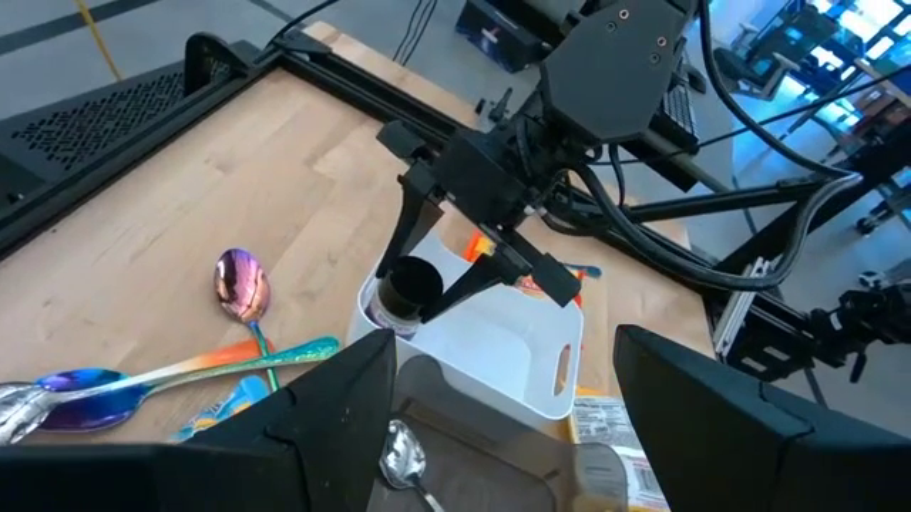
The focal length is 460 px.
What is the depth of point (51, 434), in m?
0.282
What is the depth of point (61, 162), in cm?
69.3
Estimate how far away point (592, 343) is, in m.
0.552
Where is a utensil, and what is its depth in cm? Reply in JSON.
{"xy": [403, 461], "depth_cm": 34.7}
